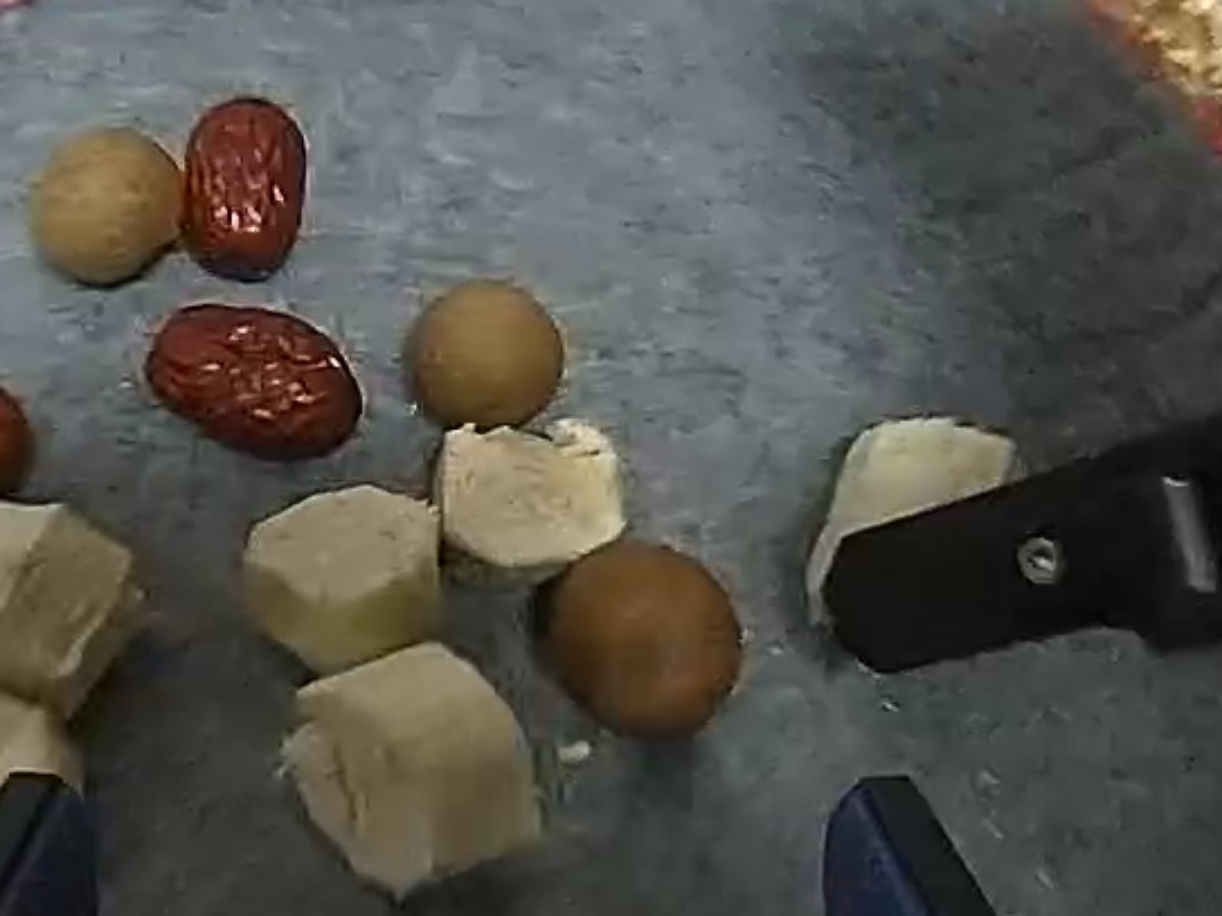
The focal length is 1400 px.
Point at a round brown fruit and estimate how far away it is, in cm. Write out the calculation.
Pixel: (633, 633)
Edges: (573, 568), (716, 711)
Apparent size = √((716 - 573)² + (711 - 568)²) = 202 px
Physical size ≈ 2.5 cm
Depth = focal length × physical size / apparent size = 1400 × 2.5 / 202 = 17.3 cm
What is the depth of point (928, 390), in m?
0.208
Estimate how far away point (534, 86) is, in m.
0.230
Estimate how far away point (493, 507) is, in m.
0.177
